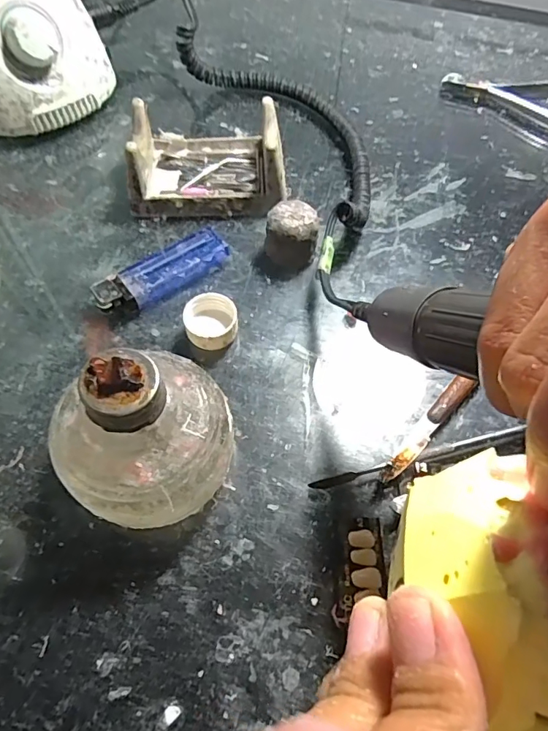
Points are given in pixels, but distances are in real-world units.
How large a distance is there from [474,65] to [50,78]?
33.1 cm

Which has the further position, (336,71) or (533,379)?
(336,71)

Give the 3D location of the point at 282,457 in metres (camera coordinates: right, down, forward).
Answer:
(0.004, 0.047, 0.244)

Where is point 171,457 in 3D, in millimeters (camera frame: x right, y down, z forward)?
(-41, 37, 194)

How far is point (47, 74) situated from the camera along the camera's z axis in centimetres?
33.9

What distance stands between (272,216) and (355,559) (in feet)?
0.629

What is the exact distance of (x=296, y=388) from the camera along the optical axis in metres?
0.264

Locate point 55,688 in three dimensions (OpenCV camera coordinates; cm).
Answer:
(-8.8, 13.1, 19.2)

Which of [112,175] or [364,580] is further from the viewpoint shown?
[112,175]

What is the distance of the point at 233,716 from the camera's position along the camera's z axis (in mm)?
187

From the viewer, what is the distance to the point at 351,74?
40.9 centimetres

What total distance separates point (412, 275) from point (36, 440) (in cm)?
23.3

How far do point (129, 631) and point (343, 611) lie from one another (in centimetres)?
9.1

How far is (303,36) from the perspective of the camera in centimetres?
43.4

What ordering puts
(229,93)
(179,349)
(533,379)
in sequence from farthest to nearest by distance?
(229,93), (179,349), (533,379)

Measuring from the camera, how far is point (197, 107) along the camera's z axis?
38.3 centimetres

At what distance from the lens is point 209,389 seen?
217mm

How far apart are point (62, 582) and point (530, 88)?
0.463m

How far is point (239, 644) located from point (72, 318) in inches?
7.67

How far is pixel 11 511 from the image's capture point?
228 mm

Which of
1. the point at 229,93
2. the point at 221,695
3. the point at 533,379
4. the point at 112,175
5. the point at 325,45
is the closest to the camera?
the point at 533,379

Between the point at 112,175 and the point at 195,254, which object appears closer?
the point at 195,254

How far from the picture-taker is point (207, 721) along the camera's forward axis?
186mm
